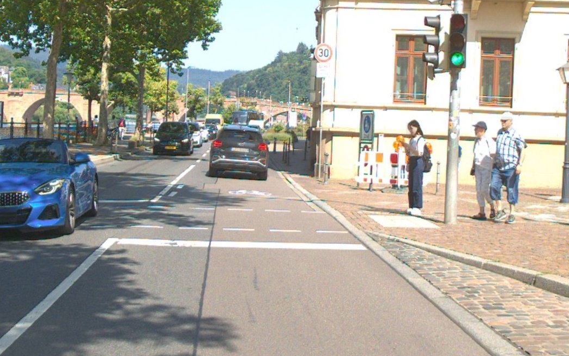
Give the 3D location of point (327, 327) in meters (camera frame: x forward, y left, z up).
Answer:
(6.85, -0.33, -1.09)

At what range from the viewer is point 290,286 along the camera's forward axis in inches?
337

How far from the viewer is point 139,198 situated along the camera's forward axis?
1825 centimetres

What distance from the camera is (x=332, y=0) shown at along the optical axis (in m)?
28.4

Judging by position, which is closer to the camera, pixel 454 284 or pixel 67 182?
pixel 454 284

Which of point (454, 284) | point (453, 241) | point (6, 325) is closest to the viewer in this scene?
point (6, 325)

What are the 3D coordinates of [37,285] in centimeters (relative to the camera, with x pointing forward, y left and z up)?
(830, 233, -97)

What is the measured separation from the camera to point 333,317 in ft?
23.9

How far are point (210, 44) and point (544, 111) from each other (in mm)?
36011

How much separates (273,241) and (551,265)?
3826mm

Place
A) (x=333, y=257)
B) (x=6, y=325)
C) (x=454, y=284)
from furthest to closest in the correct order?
(x=333, y=257)
(x=454, y=284)
(x=6, y=325)

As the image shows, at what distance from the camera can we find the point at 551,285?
27.8 ft

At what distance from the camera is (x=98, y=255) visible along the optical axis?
10.2 meters

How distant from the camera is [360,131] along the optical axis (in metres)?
28.4

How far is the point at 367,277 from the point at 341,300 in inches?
53.0

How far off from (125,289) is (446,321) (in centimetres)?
295

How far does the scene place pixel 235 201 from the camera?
59.4 ft

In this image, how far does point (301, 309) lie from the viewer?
7543mm

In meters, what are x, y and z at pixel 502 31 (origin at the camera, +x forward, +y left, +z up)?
(27.94, -6.89, 4.41)

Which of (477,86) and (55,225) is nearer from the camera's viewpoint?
(55,225)

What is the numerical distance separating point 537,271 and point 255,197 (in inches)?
431

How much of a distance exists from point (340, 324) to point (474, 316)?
3.88ft

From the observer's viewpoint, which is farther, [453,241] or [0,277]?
[453,241]
